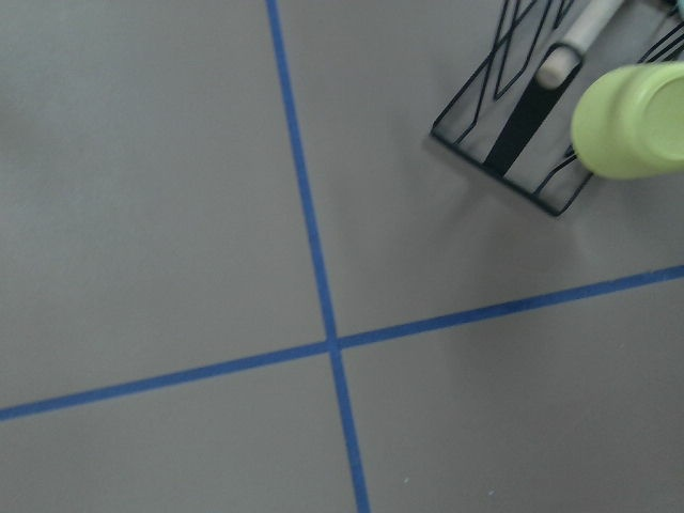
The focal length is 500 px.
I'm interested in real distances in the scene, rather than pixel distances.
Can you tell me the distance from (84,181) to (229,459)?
0.275m

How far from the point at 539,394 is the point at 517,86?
0.265 meters

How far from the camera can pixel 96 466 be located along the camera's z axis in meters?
0.404

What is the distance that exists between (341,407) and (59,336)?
0.815 ft

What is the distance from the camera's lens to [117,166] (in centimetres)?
44.9

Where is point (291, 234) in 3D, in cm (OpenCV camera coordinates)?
(-4.4, -2.1, 42.9)

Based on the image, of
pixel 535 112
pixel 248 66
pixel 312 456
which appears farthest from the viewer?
pixel 248 66

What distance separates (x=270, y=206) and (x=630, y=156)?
27.3cm

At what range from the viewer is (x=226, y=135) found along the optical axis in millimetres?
447

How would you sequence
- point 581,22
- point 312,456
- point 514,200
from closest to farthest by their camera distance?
1. point 581,22
2. point 312,456
3. point 514,200

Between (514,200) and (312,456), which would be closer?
(312,456)

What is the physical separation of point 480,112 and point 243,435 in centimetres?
33.9

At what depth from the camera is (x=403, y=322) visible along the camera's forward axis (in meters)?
0.412

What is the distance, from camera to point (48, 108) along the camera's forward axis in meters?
0.460

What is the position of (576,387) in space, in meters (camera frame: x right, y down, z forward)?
(0.186, 0.102, 0.396)

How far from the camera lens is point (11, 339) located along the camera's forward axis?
0.426 metres

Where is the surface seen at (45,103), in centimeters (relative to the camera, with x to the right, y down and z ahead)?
(-27.7, -14.6, 46.2)

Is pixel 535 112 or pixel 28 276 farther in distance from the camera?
pixel 28 276

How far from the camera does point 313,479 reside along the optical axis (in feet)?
1.292

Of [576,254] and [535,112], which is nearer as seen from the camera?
[535,112]

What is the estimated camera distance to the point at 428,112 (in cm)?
43.9

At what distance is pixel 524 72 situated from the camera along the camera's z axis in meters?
0.440

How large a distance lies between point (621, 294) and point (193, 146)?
0.386 metres
